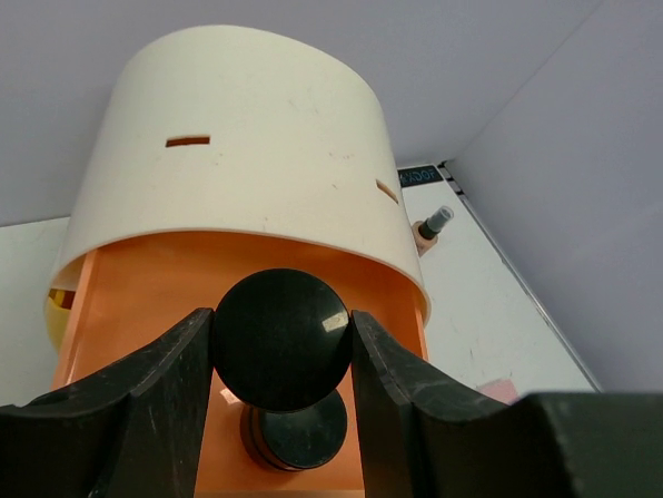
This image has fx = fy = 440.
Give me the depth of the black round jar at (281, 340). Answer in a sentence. It's roughly 13.2 cm from the lens.
